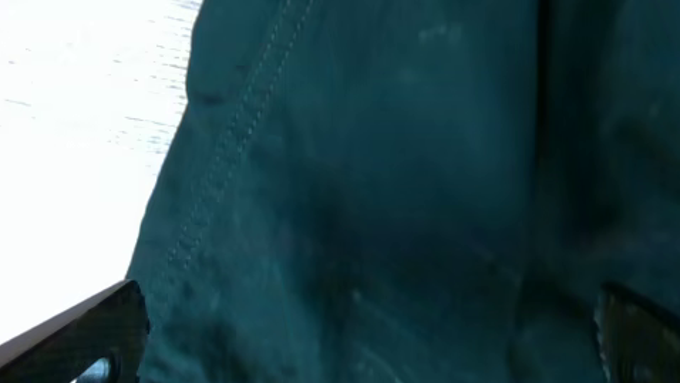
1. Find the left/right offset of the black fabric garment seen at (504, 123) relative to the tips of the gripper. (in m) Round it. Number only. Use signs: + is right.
+0.05
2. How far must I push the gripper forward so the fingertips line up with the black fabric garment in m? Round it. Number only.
0.10
